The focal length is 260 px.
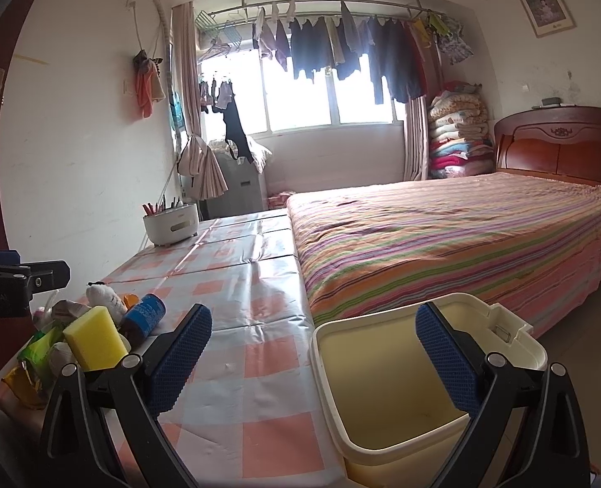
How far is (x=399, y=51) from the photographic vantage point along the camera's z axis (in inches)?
74.77

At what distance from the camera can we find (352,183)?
9.314ft

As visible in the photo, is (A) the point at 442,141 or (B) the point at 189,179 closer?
(B) the point at 189,179

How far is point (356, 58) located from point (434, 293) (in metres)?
2.381

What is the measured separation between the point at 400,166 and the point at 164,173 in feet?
8.346

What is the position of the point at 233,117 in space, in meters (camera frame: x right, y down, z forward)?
(-0.562, -1.036, 1.877)

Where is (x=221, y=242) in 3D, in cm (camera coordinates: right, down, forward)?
(-24.4, -0.4, 76.6)

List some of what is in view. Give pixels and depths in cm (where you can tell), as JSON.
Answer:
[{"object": "can", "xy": [144, 314], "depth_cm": 29.9}, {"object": "sponge", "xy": [94, 339]}, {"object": "cream bin", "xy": [399, 376], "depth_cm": 26.2}]

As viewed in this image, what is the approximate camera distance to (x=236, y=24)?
1.815m

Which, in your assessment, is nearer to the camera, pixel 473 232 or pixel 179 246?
pixel 473 232

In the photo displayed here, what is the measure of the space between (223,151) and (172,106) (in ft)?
2.109

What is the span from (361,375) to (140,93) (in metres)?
1.622

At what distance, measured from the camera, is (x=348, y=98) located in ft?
8.578

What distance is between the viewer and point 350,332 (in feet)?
0.879

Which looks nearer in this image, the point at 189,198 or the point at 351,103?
the point at 189,198

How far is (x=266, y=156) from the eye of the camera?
2.515 metres

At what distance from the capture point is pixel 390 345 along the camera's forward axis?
26.5 cm

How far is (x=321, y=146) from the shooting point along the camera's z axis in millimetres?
2713
